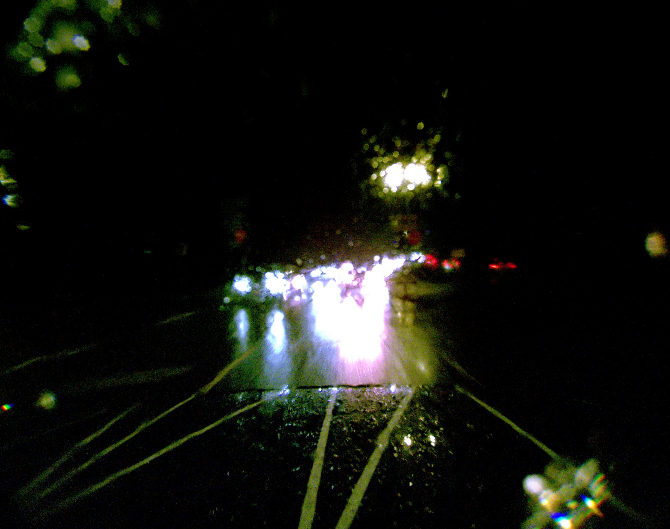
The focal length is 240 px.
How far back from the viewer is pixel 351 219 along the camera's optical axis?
44.2 ft

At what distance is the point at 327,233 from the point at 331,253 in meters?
4.94

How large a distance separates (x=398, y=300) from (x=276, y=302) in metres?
5.07

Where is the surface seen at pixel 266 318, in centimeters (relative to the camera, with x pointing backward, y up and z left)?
(-731, -160, 218)

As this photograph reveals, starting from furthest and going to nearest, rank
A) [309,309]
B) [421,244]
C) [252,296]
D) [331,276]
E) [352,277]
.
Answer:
[331,276], [352,277], [421,244], [252,296], [309,309]

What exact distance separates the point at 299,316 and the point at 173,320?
153 inches

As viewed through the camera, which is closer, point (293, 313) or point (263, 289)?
point (293, 313)

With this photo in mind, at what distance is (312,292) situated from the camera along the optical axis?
532 inches

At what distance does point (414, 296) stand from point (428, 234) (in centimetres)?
404

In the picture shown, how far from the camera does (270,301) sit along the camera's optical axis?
9222 millimetres

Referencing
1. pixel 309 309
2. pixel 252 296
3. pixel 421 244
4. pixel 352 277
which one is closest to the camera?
pixel 309 309

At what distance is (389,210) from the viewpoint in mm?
13021

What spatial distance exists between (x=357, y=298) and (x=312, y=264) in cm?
3436

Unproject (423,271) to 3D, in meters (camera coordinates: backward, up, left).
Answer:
(-9.56, -0.18, -3.54)

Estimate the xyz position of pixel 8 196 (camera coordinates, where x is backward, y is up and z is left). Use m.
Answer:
(-21.39, 6.42, 29.77)

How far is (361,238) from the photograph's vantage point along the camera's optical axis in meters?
13.5

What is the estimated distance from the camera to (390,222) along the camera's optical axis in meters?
13.2

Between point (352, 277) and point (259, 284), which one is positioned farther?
point (352, 277)

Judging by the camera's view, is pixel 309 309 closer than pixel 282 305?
Yes

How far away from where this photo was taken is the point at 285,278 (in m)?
10.4

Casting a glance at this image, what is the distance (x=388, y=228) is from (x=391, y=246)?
39.7 inches

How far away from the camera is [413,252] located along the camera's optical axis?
23777 millimetres

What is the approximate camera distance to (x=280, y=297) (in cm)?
947
